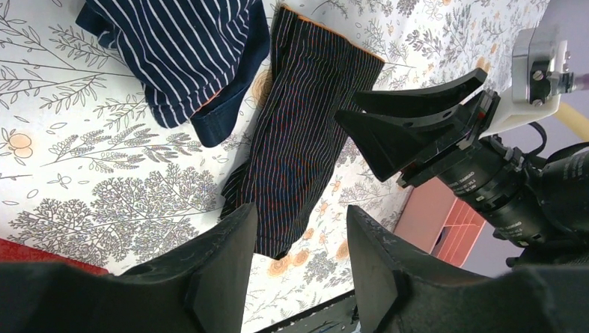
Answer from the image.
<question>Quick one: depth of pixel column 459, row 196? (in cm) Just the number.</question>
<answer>27.9</answer>
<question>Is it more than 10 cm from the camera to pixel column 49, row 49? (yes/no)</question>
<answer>Yes.</answer>
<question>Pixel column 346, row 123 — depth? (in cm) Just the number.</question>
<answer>30.6</answer>
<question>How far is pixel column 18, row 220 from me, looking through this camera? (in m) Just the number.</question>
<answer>0.220</answer>
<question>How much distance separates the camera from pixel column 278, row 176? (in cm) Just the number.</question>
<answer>32.9</answer>
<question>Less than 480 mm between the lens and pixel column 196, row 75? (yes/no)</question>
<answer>Yes.</answer>
